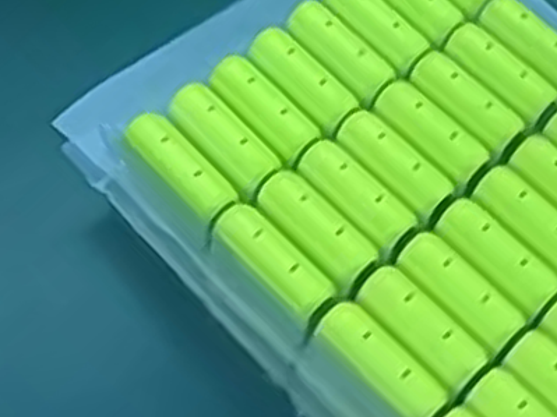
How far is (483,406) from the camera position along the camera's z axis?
51.3cm

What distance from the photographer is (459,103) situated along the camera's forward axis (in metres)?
0.597

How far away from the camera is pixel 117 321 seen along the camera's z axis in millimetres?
1044

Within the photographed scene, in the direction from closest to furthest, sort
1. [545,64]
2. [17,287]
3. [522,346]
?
[522,346]
[545,64]
[17,287]

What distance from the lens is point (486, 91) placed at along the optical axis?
1.974ft

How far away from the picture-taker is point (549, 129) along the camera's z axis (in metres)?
0.594

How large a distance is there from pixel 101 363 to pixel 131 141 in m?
0.508

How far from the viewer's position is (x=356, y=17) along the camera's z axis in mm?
627

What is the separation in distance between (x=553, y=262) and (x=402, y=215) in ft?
0.291

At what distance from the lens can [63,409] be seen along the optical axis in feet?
3.404

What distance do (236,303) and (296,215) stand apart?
2.53 inches

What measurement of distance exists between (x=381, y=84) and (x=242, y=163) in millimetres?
100

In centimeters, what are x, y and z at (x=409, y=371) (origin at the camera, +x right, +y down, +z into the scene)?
(6.8, 8.4, 51.6)

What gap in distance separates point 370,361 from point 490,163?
148 millimetres

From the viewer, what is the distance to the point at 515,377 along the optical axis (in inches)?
20.49

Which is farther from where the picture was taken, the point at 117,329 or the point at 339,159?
the point at 117,329

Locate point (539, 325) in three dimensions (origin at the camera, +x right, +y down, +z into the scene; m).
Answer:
(0.141, 0.063, 0.534)

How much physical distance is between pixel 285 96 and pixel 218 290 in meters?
0.122

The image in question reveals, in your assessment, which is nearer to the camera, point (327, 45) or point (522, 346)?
point (522, 346)

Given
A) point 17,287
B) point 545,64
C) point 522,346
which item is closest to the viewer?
point 522,346

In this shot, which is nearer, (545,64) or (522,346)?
(522,346)

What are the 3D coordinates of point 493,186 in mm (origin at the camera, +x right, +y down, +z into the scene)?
(124, -13, 569)

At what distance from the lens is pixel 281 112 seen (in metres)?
0.594
